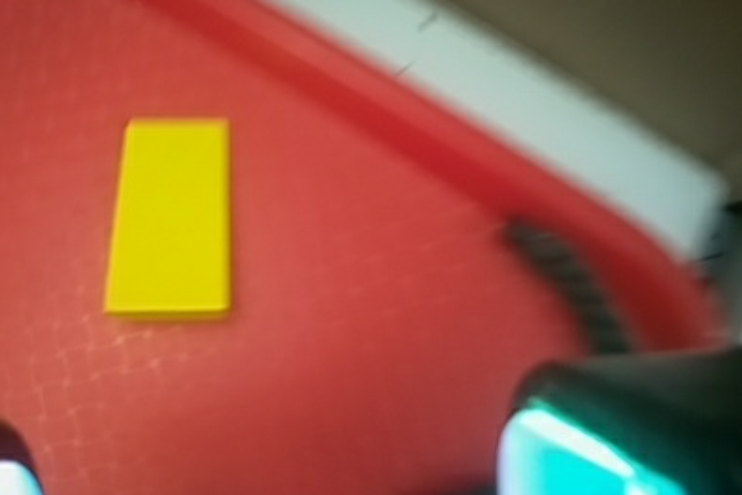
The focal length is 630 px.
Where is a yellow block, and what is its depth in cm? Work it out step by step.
Position in the image: (170, 250)
Opposite edges: (116, 218), (229, 218)
Size in pixels = 229 - 116 = 113 px
Actual size ≈ 3.1 cm
Depth = focal length × actual size / size in pixels = 630 × 3.1 / 113 = 17.3 cm
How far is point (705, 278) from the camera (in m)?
0.198
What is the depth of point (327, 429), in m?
0.173
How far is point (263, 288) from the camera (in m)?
0.180
